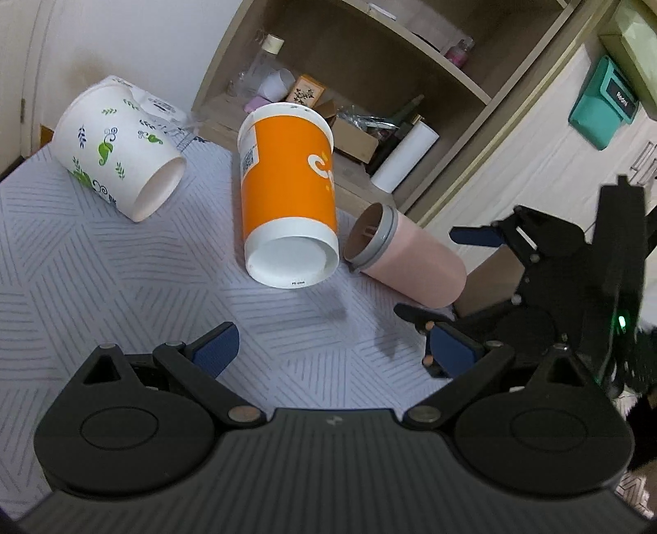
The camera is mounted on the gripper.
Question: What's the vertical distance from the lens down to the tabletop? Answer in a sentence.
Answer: The lens's height over the tabletop is 15.5 cm.

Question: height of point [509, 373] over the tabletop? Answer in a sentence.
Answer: Measured up from the tabletop, point [509, 373] is at 11.6 cm.

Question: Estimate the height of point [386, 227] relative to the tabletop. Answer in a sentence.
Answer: Relative to the tabletop, the height of point [386, 227] is 5.4 cm.

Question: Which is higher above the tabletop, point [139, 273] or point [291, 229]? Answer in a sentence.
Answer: Of point [139, 273] and point [291, 229], point [291, 229] is higher.

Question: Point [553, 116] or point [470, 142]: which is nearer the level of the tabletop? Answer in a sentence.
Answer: The one that's lower is point [470, 142].

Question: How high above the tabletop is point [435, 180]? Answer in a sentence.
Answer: Point [435, 180] is 2.2 cm above the tabletop.

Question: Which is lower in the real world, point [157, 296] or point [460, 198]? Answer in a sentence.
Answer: Of point [157, 296] and point [460, 198], point [157, 296] is lower.

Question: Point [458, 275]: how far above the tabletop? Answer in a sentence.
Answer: Measured up from the tabletop, point [458, 275] is at 5.1 cm.

